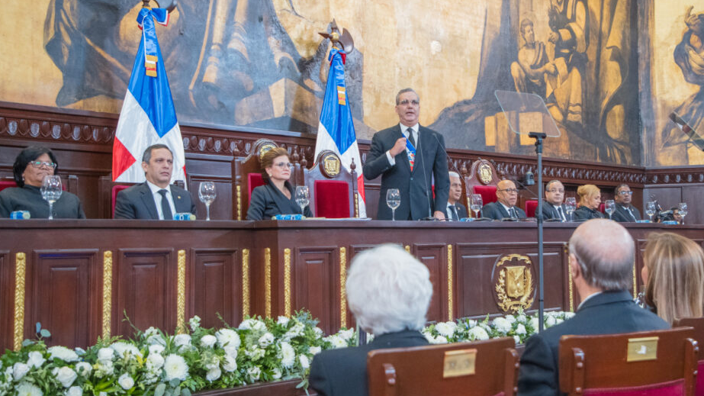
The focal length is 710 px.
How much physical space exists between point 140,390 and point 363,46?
19.5 feet

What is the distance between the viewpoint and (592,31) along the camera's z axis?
1117 centimetres

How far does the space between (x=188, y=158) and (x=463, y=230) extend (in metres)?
3.01

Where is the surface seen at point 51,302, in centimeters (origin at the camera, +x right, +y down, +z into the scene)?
(-149, 52, 356)

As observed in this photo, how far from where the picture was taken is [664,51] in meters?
11.5

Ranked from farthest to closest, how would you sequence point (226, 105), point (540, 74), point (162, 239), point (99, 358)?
point (540, 74)
point (226, 105)
point (162, 239)
point (99, 358)

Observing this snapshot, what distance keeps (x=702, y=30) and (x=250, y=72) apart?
309 inches

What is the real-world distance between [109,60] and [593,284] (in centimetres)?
529

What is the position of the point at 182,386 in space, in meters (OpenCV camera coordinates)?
(-0.76, 0.84, 3.20)

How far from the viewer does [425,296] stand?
193cm

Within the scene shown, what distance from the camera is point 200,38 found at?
7.00 metres

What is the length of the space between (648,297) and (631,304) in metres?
0.65

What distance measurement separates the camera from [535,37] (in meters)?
10.2

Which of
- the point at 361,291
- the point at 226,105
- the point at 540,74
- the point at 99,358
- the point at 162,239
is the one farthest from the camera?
the point at 540,74

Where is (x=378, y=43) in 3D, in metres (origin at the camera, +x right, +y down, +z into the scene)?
(0.32, -1.85, 8.50)

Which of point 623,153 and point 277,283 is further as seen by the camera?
point 623,153

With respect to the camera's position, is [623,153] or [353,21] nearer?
[353,21]

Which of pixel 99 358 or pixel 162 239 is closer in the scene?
pixel 99 358

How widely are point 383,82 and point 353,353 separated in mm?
6905

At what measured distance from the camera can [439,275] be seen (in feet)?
15.9

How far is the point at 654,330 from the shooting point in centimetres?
211

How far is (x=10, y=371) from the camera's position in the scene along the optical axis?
2.88 metres

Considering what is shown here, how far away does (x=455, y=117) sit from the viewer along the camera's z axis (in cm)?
917
